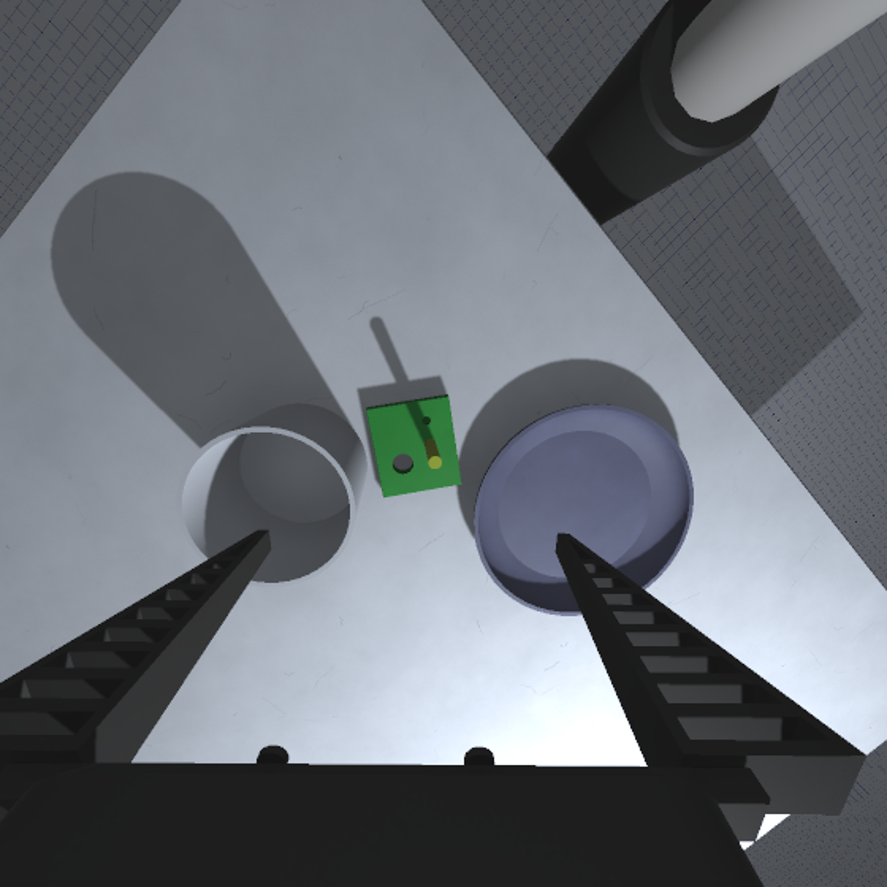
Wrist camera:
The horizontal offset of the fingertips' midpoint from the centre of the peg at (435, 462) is 16 millimetres.
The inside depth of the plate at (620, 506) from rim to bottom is 18 millimetres.
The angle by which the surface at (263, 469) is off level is 0 degrees.
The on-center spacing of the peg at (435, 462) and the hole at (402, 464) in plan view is 24 millimetres.
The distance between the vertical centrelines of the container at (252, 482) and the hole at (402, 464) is 71 millimetres.
